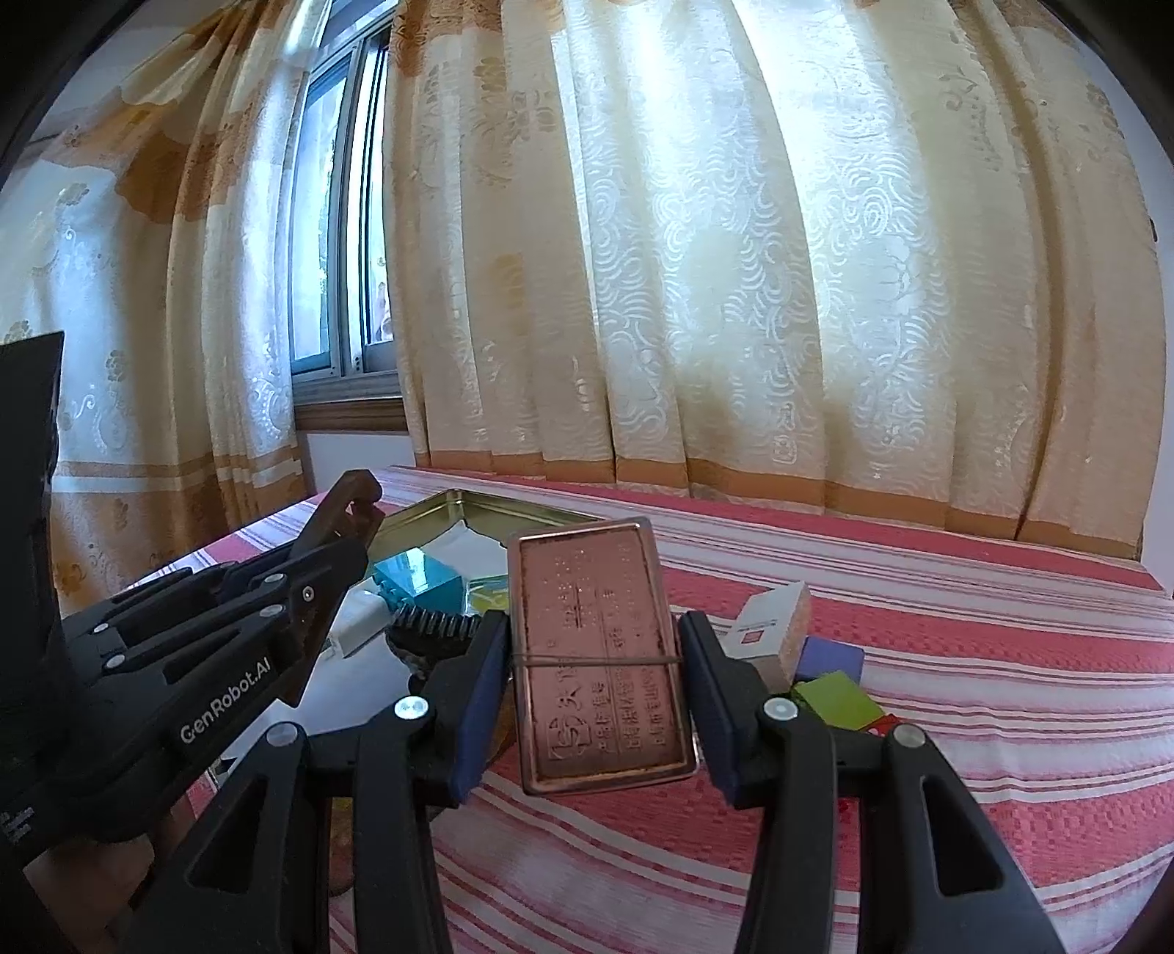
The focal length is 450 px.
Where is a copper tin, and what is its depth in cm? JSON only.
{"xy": [596, 720], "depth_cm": 9.6}
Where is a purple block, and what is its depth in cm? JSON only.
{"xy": [821, 657], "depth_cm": 21.7}
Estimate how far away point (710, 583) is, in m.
0.337
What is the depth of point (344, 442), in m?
0.824
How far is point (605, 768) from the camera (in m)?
0.090
